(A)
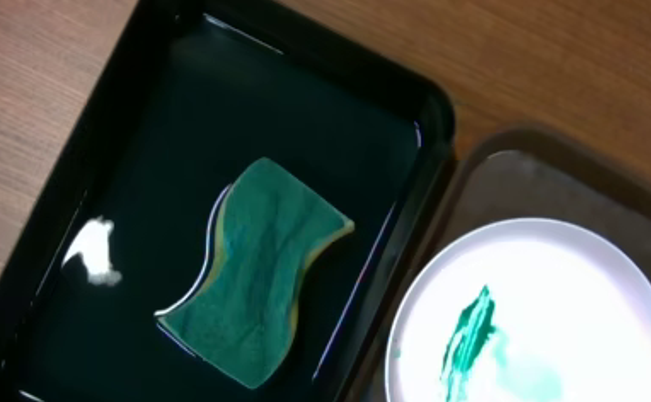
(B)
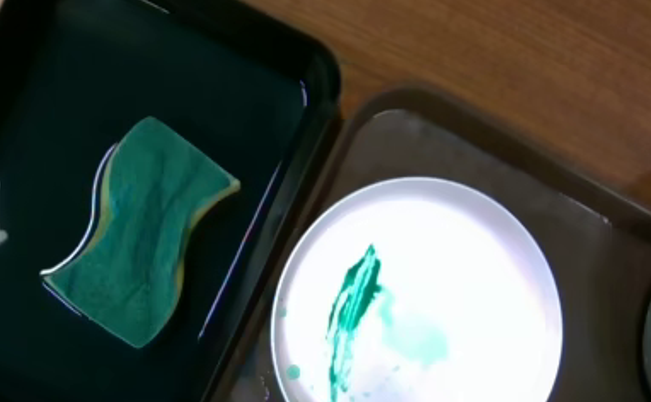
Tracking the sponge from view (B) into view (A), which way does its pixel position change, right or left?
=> Right.
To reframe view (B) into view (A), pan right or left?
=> Left.
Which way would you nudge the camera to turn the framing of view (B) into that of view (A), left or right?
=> Left.
